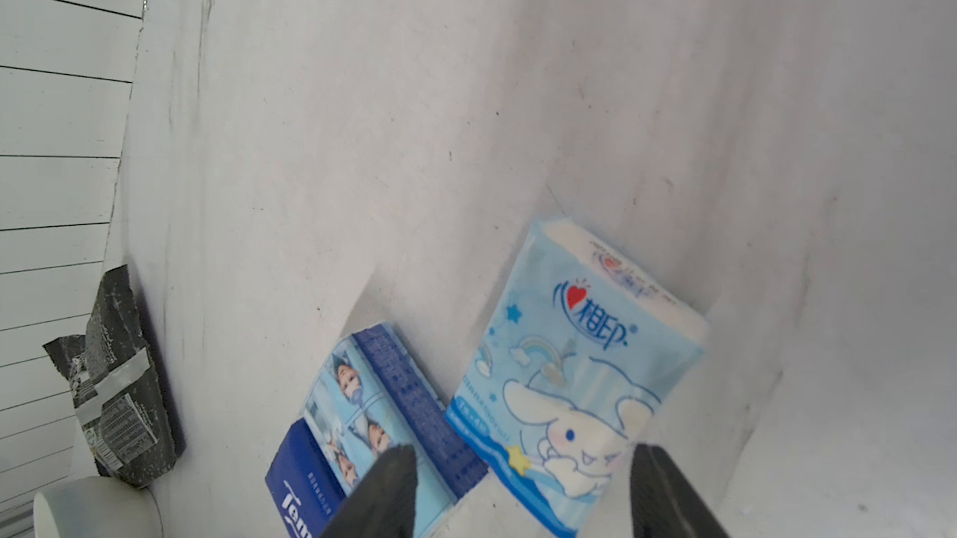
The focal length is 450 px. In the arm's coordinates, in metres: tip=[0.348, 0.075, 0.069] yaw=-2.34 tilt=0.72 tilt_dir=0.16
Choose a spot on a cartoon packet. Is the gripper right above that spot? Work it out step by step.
Cartoon packet: pixel (584, 390)
Going straight down, the gripper lands at: (586, 415)
Error right in the picture ≈ -0.001 m
Error up in the picture ≈ 0.006 m
Picture right, in the arm's axes = (cos(yaw), sin(yaw)) = (cos(-2.34), sin(-2.34)) = (-0.696, -0.718)
Picture up, in the arm's axes = (-sin(yaw), cos(yaw)) = (0.718, -0.696)
Move = error right * picture right + error up * picture up = -0.001 * (-0.696, -0.718) + 0.006 * (0.718, -0.696) = (0.005, -0.003) m
Goal = tip + move = (0.348, 0.075) + (0.005, -0.003) = (0.353, 0.072) m
Distance to move = sqrt(0.005^2 + (-0.003)^2) = 0.006 m
Lined up (within 0.02 m)? 0.006 < 0.02, so yes
